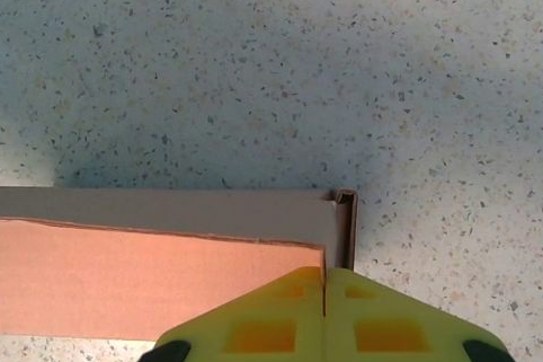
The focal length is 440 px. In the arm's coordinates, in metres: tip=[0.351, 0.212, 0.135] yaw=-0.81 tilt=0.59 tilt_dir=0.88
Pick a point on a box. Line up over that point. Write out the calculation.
Box: at (58, 262)
Where the gripper would land: (345, 231)
Error right in the image: about -0.076 m
Error up in the image: about 0.002 m
Image right, in the arm's axes = (cos(yaw), sin(yaw)) = (cos(-0.81), sin(-0.81)) = (0.689, -0.724)
Image up, in the arm's axes = (-sin(yaw), cos(yaw)) = (0.724, 0.689)
Move = error right * image right + error up * image up = -0.076 * (0.689, -0.724) + 0.002 * (0.724, 0.689) = (-0.051, 0.056) m
Goal = tip + move = (0.351, 0.212) + (-0.051, 0.056) = (0.300, 0.268) m
Distance to move = sqrt((-0.051)^2 + 0.056^2) = 0.076 m
Already lined up (within 0.02 m)? 0.076 >= 0.02, so no
